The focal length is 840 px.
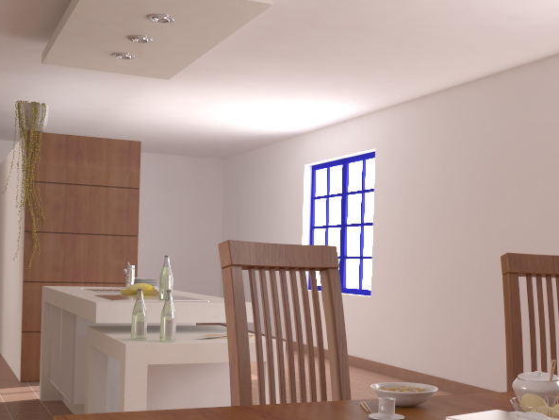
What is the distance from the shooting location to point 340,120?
869 centimetres

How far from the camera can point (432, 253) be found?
7.02 m

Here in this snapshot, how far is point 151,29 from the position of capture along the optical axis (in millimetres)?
5093

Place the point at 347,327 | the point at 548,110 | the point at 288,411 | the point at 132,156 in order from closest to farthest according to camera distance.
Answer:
the point at 288,411 → the point at 548,110 → the point at 132,156 → the point at 347,327

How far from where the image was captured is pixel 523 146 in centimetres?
596

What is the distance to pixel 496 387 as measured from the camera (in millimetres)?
6072

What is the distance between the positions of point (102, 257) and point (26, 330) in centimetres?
83

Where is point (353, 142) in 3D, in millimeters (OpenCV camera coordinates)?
(752, -689, 8548)

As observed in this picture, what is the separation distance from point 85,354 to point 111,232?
7.30ft

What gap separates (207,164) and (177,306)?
8279mm

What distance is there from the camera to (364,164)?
852 cm

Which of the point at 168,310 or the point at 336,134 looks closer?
the point at 168,310

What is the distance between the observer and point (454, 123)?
682 cm

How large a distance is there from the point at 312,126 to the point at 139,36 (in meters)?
4.13

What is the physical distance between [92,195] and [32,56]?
1202 millimetres

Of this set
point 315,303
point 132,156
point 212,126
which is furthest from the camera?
point 212,126

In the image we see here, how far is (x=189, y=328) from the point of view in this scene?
14.8 feet

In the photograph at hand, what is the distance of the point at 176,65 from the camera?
598cm

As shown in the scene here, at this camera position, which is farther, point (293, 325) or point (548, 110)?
point (293, 325)

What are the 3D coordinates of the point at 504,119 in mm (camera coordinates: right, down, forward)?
(1685, -680, 6196)

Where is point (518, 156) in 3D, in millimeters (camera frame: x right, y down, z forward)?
(1743, -395, 6006)

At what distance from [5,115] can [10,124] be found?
0.60 metres
